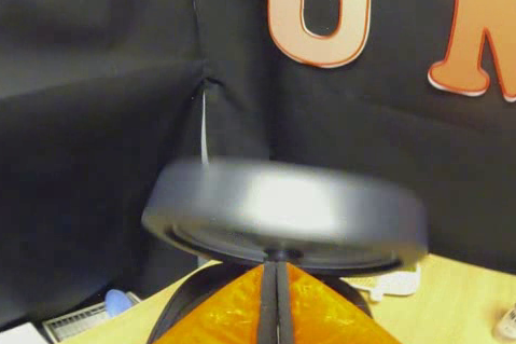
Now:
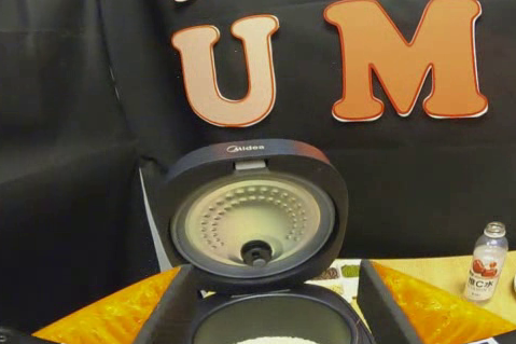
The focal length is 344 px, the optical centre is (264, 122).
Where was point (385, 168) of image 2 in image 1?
[469, 155]
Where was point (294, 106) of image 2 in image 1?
[386, 56]
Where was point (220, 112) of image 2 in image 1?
[301, 46]
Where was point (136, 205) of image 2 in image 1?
[191, 130]
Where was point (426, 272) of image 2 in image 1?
[469, 287]
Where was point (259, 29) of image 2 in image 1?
out of view
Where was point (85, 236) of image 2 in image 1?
[124, 159]
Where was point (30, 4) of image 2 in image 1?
out of view
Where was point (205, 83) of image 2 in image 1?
[290, 11]
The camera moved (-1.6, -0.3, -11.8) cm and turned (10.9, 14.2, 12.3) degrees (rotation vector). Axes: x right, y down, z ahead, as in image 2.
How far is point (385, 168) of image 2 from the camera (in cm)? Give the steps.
Same point in image 1: (469, 155)
Lens distortion: too large to triangulate
Depth ≈ 79.2 cm
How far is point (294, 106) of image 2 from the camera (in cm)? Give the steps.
Same point in image 1: (386, 56)
Lens distortion: too large to triangulate
Depth ≈ 85.8 cm
